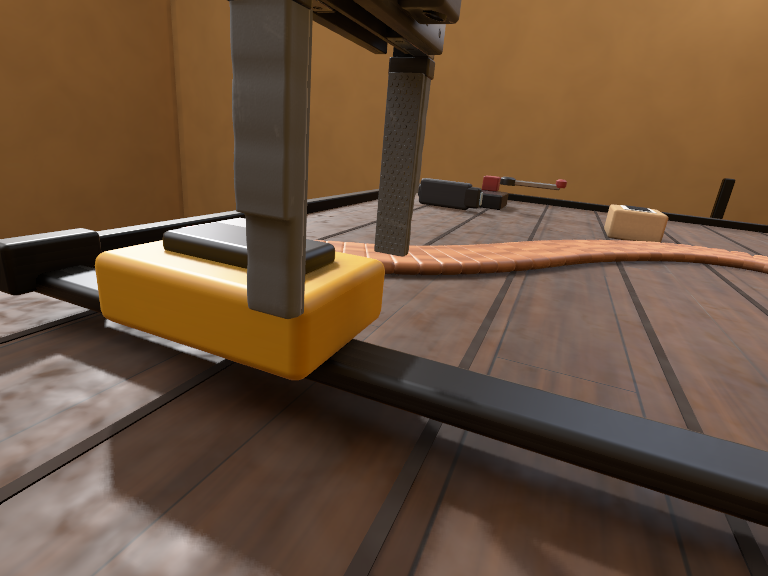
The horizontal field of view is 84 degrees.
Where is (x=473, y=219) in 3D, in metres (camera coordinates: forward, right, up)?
(1.290, 0.271, 0.207)

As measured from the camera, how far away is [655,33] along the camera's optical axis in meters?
2.428

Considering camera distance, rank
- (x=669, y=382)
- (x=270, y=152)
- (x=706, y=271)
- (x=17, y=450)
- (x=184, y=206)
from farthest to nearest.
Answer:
1. (x=184, y=206)
2. (x=706, y=271)
3. (x=669, y=382)
4. (x=17, y=450)
5. (x=270, y=152)

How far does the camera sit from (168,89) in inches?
147.97

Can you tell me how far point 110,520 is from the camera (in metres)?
0.220

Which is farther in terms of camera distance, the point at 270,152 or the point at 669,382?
the point at 669,382

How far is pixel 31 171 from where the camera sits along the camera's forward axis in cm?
292.6

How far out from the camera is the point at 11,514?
0.718ft

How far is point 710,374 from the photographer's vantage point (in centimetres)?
44.0

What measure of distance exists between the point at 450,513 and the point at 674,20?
10.221 ft

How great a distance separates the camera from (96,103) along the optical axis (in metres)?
3.227

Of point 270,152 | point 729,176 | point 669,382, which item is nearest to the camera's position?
point 270,152

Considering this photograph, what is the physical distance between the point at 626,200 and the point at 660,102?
0.576 m

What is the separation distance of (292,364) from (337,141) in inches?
131.43

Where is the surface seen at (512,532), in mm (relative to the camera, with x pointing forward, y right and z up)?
(235, 71, -135)

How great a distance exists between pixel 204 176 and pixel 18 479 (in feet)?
13.657

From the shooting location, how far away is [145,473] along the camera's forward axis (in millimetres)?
252

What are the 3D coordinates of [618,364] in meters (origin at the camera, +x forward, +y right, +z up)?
(0.443, 0.244, -0.079)

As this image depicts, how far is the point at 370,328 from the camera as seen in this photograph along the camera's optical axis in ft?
1.557

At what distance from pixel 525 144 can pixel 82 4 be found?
3.242 m

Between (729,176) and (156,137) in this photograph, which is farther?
(156,137)

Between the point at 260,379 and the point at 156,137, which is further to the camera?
the point at 156,137

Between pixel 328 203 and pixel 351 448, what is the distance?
3.356ft
